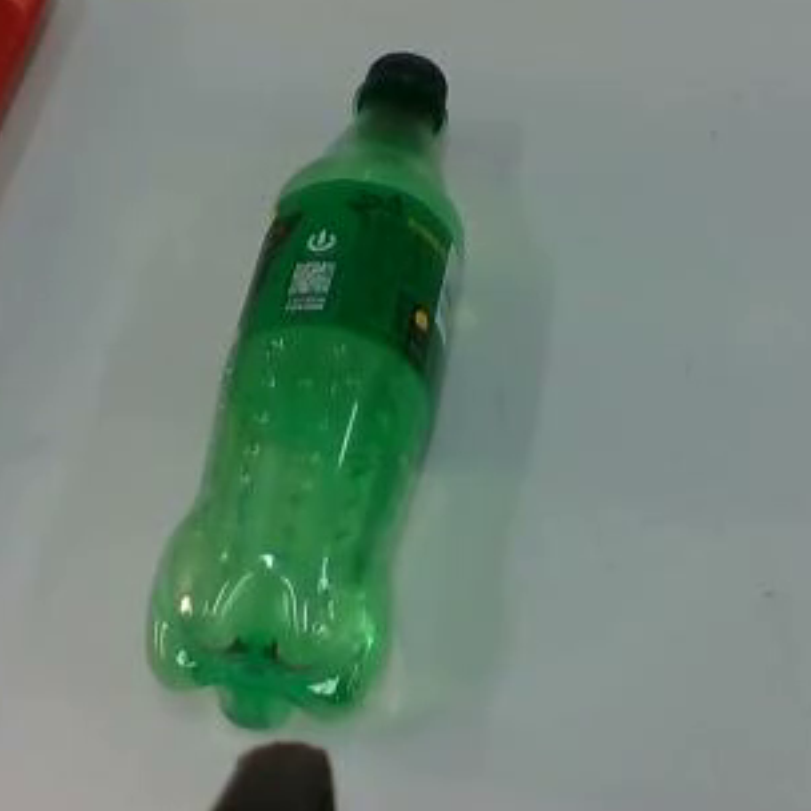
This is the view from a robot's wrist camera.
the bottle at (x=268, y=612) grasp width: 0.060 meters
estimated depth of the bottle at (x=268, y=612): 0.409 meters
